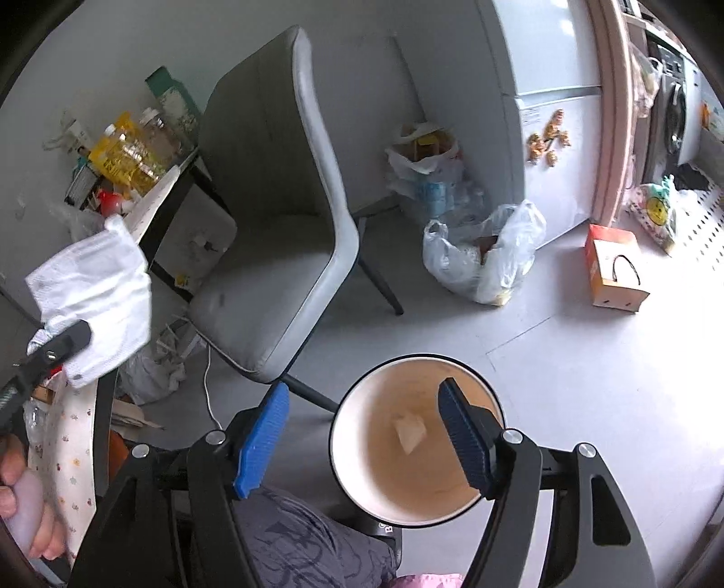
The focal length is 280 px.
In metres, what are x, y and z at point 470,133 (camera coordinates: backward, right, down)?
(-0.692, 0.338, -0.551)

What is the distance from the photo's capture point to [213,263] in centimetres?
114.1

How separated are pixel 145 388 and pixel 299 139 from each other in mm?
1494

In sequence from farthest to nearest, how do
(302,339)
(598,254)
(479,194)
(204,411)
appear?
(204,411) > (479,194) > (598,254) > (302,339)

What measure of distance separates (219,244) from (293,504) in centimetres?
114.5

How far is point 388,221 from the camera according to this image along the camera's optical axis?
3.949ft

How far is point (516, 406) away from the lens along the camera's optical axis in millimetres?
638

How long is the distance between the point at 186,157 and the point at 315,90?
49.4 cm

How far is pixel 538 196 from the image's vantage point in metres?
0.647

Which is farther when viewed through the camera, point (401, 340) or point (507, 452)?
point (401, 340)

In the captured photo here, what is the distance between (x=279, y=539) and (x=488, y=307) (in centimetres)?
82.4

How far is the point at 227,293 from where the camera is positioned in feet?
2.015

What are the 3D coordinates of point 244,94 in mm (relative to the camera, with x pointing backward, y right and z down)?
(-474, -283, -520)

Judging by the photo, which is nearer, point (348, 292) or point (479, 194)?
point (479, 194)

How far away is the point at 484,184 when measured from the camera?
798 millimetres

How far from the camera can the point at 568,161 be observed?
0.566 meters

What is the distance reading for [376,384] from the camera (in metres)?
0.413

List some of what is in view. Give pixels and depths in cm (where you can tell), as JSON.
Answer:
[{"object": "round bin", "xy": [418, 455]}, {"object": "pale crumpled wad", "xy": [411, 433]}, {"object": "grey chair", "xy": [276, 212], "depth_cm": 71.8}]
